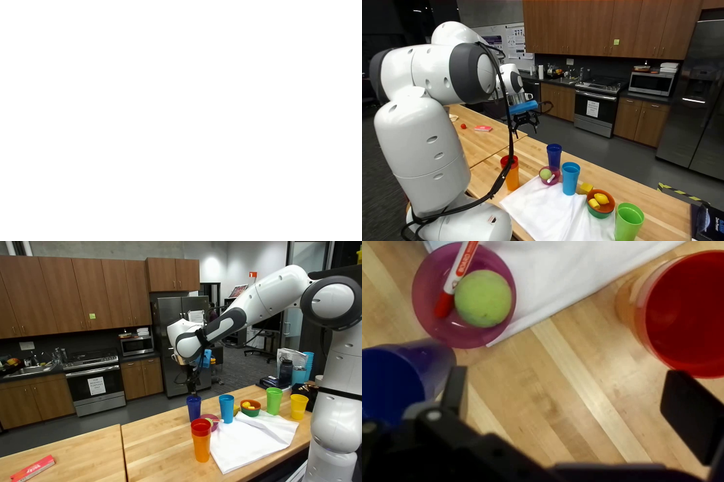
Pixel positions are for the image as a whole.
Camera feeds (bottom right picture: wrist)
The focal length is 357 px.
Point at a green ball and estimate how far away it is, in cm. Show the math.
Position in the image: (483, 298)
Edge pixels: (454, 298), (512, 298)
Apparent size = 512 - 454 = 58 px
Real size ≈ 6.3 cm
Distance = focal length · real size / apparent size = 357 · 6.3 / 58 = 38.8 cm
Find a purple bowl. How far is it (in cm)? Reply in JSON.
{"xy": [424, 290], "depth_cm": 41.7}
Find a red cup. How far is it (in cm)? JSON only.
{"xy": [713, 314], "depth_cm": 32.3}
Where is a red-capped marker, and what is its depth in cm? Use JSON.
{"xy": [465, 255], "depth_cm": 38.2}
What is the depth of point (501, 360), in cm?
45.6
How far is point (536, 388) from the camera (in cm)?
45.5
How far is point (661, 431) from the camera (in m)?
0.44
